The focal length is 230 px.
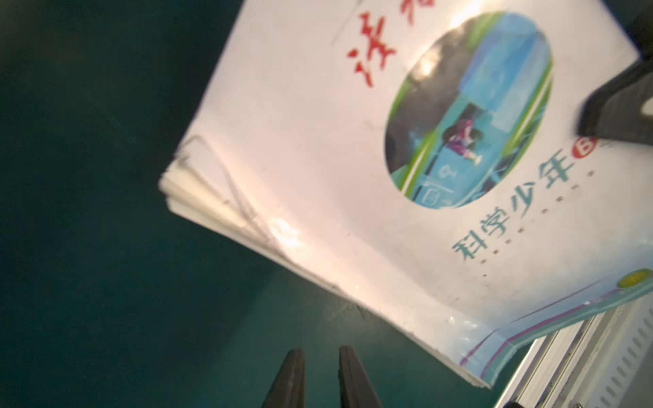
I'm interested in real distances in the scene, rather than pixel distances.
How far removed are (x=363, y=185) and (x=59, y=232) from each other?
171 mm

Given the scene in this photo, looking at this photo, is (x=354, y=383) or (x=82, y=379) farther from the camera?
(x=82, y=379)

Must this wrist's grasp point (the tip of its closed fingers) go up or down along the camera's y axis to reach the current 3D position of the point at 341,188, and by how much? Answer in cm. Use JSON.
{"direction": "up", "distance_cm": 6.2}

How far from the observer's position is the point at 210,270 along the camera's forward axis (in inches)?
5.67

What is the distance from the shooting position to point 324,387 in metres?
0.164

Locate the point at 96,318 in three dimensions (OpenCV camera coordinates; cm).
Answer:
(-13.3, 5.9, 13.3)

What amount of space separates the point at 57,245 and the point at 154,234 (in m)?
0.049

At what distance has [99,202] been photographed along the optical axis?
131 mm

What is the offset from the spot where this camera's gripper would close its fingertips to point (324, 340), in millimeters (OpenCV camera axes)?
(0, 36, 67)

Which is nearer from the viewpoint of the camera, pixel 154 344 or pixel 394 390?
pixel 154 344

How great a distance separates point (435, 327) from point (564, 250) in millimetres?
98

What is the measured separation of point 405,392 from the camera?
0.178m

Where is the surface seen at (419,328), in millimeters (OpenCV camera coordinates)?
(72, 84, 172)

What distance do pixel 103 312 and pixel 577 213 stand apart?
0.289 meters

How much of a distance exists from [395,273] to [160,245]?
0.497 ft

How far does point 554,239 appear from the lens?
14.7 centimetres

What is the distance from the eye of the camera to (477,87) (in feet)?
0.319

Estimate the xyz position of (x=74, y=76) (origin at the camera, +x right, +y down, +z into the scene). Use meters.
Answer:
(-0.137, -0.070, 0.126)

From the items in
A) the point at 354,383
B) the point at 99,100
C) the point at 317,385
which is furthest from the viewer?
the point at 317,385

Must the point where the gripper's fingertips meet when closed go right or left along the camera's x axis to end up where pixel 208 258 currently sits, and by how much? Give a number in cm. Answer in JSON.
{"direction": "left", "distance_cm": 7.2}

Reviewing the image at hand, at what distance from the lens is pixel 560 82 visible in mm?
101

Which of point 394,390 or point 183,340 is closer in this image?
point 183,340

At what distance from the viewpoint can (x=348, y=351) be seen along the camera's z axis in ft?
0.277

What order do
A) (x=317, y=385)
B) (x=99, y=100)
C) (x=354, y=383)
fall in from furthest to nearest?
(x=317, y=385), (x=99, y=100), (x=354, y=383)

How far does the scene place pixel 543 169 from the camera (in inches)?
4.94

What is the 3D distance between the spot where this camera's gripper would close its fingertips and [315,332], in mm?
71

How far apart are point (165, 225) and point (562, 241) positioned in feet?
0.825
